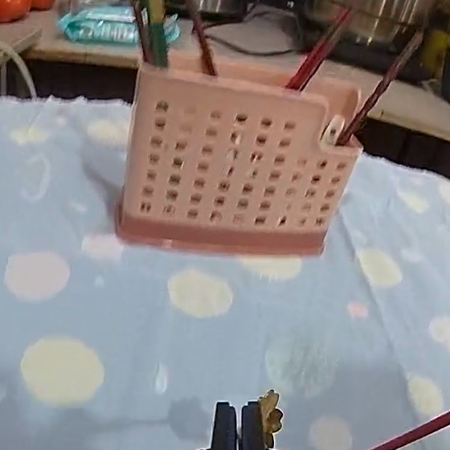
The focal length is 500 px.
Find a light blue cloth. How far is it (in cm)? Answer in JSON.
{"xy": [3, 369], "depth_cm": 28.3}
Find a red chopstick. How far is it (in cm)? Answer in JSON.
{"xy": [329, 38], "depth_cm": 36.6}
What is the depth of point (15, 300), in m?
0.323
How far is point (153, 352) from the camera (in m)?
0.322
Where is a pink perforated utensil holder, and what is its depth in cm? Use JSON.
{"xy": [231, 165], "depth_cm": 36.5}
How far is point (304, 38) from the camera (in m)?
0.861
